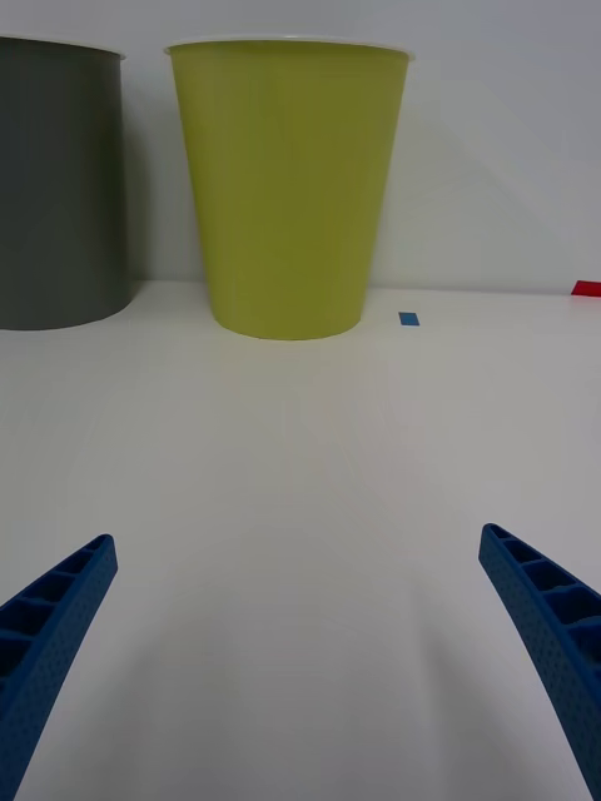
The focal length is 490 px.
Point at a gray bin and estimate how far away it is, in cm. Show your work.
Position in the image: (63, 240)
Edges: (65, 44), (65, 326)
Size in pixels = 326 − 44 = 282 px
Physical size ≈ 22.9 cm
Distance = focal length × physical size ÷ size in pixels = 490 × 22.9 ÷ 282 = 39.8 cm
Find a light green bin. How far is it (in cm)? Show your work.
Position in the image: (288, 170)
Edges: (289, 38), (289, 338)
Size in pixels = 338 − 38 = 300 px
Physical size ≈ 22.7 cm
Distance = focal length × physical size ÷ size in pixels = 490 × 22.7 ÷ 300 = 37.1 cm
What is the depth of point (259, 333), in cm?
46.0
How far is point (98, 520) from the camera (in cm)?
25.3
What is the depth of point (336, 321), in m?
0.467
